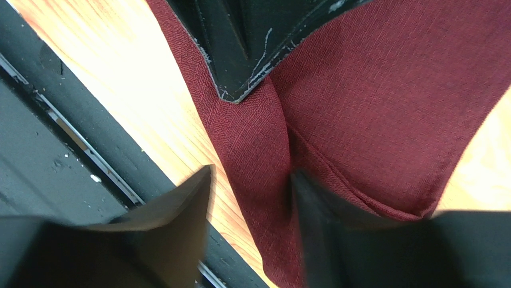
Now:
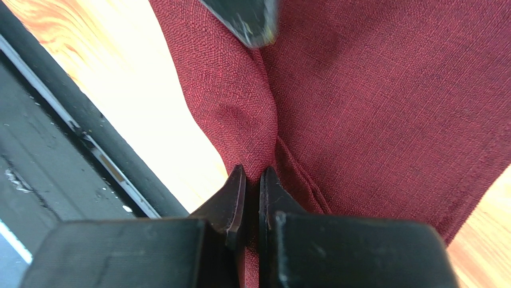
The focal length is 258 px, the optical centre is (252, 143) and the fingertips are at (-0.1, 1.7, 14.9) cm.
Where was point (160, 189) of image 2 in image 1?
[134, 157]
